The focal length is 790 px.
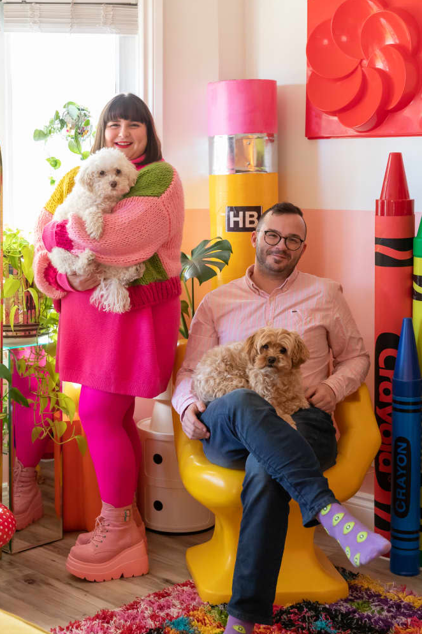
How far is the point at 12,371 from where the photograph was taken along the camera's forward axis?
2.91m

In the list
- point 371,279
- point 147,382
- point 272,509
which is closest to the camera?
point 272,509

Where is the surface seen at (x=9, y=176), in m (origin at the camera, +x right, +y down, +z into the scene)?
(-0.86, -0.60, 3.38)

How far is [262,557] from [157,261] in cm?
103

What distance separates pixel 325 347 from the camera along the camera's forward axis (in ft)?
8.73

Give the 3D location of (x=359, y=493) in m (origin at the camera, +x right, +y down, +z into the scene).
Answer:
(0.59, 0.70, 3.13)

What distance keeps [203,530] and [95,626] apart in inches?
33.4

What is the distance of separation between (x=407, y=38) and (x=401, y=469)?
4.92ft

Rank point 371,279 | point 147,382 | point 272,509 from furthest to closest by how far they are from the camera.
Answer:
point 371,279 → point 147,382 → point 272,509

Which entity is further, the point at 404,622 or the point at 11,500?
the point at 11,500

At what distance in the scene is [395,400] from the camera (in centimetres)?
267

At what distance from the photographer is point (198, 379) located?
96.5 inches

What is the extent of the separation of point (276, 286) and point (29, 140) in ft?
4.51

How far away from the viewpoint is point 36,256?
2.63 metres

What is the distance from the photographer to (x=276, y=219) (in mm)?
2588

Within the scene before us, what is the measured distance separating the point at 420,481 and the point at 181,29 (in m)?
2.07

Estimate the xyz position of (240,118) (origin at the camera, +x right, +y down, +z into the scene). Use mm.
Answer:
(117, -787, 3124)

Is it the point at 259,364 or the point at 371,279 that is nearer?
the point at 259,364

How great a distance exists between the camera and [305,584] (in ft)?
8.08

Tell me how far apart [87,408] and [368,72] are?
5.15ft

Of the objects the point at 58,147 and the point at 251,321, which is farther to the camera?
the point at 58,147

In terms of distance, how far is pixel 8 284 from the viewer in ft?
9.13

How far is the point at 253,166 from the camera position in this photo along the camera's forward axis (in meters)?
3.16
